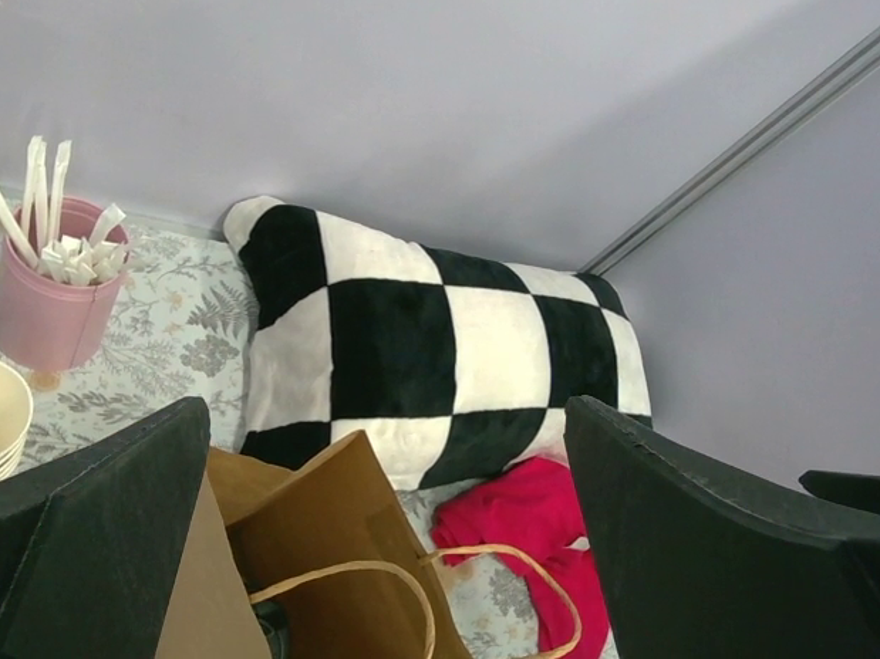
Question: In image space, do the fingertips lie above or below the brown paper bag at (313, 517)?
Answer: above

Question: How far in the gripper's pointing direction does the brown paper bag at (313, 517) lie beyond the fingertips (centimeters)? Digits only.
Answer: 9.4

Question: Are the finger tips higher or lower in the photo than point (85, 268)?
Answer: lower

